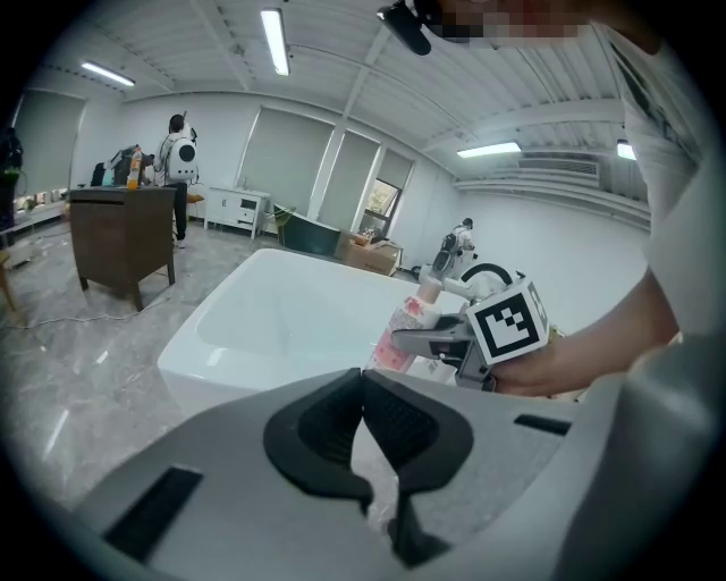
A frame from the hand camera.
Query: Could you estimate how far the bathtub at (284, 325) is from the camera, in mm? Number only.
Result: 873
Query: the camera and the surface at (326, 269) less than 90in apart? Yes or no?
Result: yes
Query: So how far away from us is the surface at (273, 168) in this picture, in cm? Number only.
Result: 278.8
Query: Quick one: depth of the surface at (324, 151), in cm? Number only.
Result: 290.3
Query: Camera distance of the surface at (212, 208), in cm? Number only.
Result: 229.2
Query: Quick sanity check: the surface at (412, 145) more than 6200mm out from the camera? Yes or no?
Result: no
